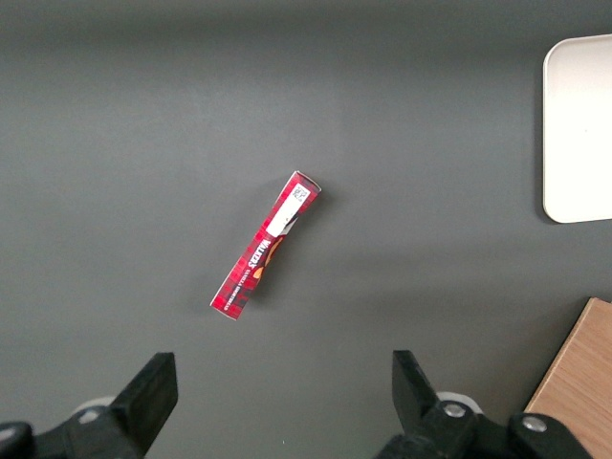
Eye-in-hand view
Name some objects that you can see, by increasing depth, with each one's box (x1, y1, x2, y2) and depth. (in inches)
- red plaid box: [210, 171, 321, 319], 18.8 in
- white plastic tray: [543, 35, 612, 223], 20.6 in

